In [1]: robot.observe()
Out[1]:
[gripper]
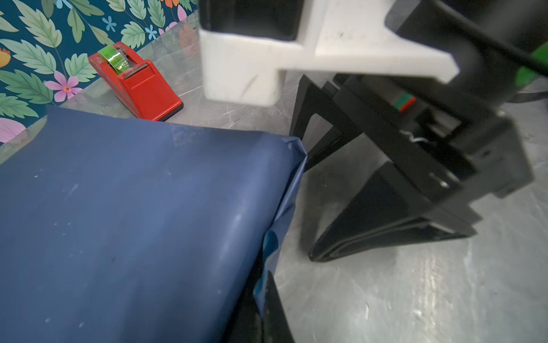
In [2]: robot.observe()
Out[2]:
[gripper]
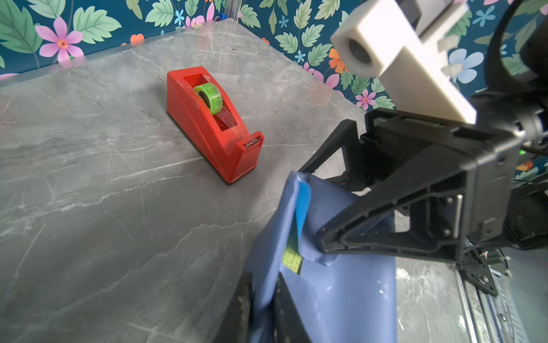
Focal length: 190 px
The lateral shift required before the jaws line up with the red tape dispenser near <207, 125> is 68 millimeters left.
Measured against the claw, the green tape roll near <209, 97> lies left.
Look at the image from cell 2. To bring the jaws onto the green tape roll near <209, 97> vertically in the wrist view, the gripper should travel 59 millimeters up.
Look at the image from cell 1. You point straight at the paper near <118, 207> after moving 82 millimeters left and 22 millimeters up.
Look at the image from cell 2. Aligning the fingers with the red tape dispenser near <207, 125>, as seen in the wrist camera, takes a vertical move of 29 millimeters up.
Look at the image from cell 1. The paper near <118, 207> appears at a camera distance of 110 millimeters.
